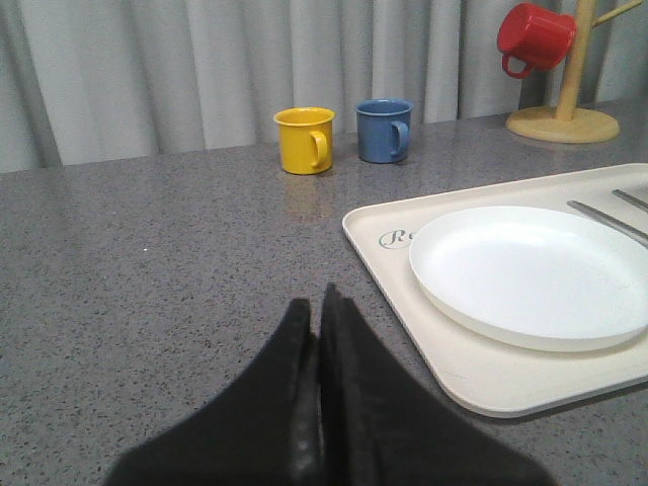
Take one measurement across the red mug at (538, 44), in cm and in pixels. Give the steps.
Actual size ≈ 9.2 cm
Edges: (499, 33), (566, 53)
Size in the image = √((566 - 499)² + (53 - 33)²) = 70 px
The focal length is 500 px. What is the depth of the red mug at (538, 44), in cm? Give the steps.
Depth = focal length × actual size / size in the image = 500 × 9.2 / 70 = 65.7 cm
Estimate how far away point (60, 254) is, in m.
0.480
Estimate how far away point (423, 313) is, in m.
0.371
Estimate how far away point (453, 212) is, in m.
0.514
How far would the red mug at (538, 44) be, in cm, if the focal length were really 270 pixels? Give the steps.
Depth = focal length × actual size / size in the image = 270 × 9.2 / 70 = 35.5 cm
